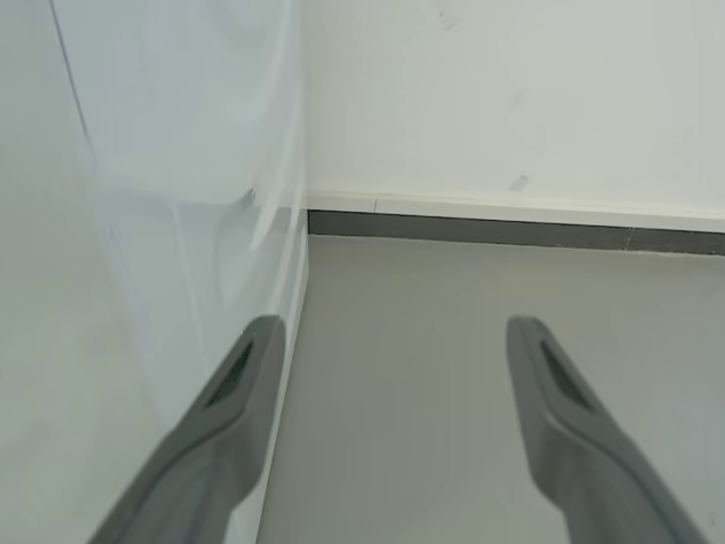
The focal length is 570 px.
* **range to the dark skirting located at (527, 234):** 87.8 cm
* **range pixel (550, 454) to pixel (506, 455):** 53.4 cm
